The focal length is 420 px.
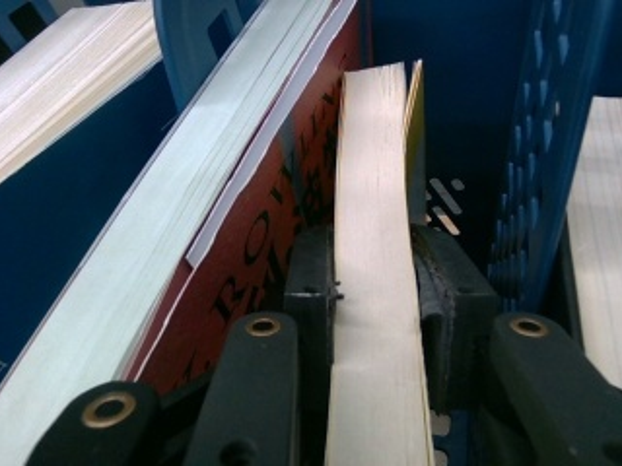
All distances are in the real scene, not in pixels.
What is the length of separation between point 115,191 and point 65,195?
15mm

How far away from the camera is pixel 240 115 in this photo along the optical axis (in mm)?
92

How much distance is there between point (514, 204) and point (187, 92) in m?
0.11

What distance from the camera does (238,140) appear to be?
0.09 m

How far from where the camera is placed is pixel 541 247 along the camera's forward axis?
9.1 cm

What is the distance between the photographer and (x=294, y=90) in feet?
0.33

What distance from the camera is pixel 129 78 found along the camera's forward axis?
115 millimetres

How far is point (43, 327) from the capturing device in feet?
0.22

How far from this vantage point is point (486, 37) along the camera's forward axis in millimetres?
151

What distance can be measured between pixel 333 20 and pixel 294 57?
2.1 cm

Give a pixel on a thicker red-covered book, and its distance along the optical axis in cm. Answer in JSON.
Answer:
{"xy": [263, 208], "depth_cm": 9.0}

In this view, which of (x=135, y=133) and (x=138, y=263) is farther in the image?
(x=135, y=133)

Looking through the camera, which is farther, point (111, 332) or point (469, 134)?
point (469, 134)

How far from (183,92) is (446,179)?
149 millimetres

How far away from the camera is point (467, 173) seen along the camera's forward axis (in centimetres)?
20.2

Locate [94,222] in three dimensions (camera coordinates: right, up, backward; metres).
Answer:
(-0.059, 0.003, -0.118)

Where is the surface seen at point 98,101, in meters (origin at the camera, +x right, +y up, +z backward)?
(-0.054, 0.033, -0.110)

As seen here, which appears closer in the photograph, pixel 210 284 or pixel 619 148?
pixel 210 284

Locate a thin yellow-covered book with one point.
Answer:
(374, 241)
